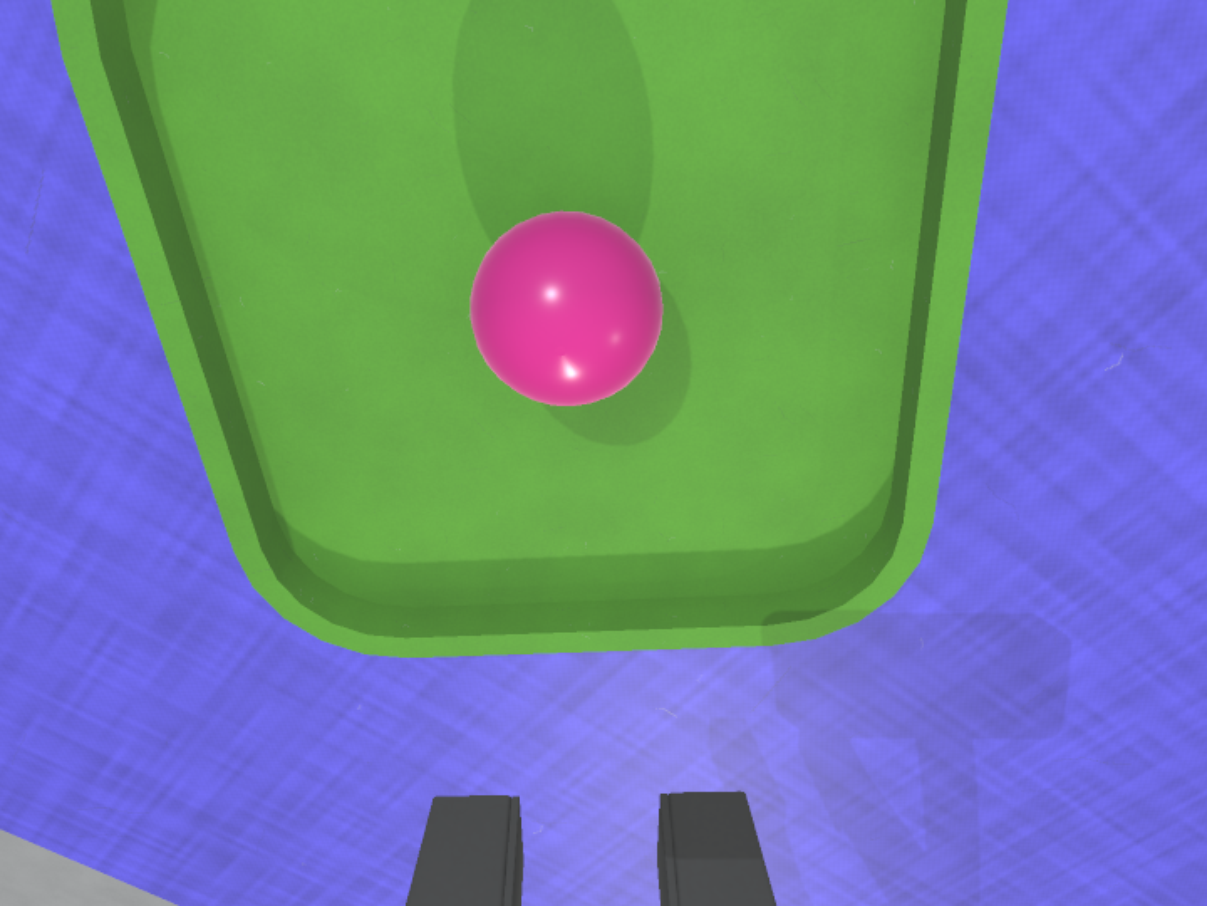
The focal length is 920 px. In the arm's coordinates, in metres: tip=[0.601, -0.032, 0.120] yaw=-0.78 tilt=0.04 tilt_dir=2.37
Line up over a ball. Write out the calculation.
Ball: at (565, 307)
Going straight down, the gripper lands at: (608, 396)
Error right in the picture ≈ -0.008 m
Error up in the picture ≈ 0.026 m
Picture right, in the arm's axes = (cos(yaw), sin(yaw)) = (cos(-0.78), sin(-0.78)) = (0.711, -0.703)
Picture up, in the arm's axes = (-sin(yaw), cos(yaw)) = (0.703, 0.711)
Move = error right × picture right + error up × picture up = -0.008 × (0.711, -0.703) + 0.026 × (0.703, 0.711) = (0.013, 0.024) m
New position = tip + move = (0.601, -0.032) + (0.013, 0.024) = (0.614, -0.008) m
Length of the move = √(0.013² + 0.024²) = 0.027 m
Lined up before the move (within 0.02 m)? 0.027 ≥ 0.02, so no
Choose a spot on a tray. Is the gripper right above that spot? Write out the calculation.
Tray: at (378, 222)
Going straight down, the gripper lands at: (608, 396)
Error right in the picture ≈ -0.055 m
Error up in the picture ≈ 0.030 m
Picture right, in the arm's axes = (cos(yaw), sin(yaw)) = (cos(-0.78), sin(-0.78)) = (0.711, -0.703)
Picture up, in the arm's axes = (-sin(yaw), cos(yaw)) = (0.703, 0.711)
Move = error right × picture right + error up × picture up = -0.055 × (0.711, -0.703) + 0.030 × (0.703, 0.711) = (-0.018, 0.060) m
New position = tip + move = (0.601, -0.032) + (-0.018, 0.060) = (0.583, 0.028) m
Length of the move = √((-0.018)² + 0.060²) = 0.063 m
Lined up (within 0.02 m)? 0.063 ≥ 0.02, so no
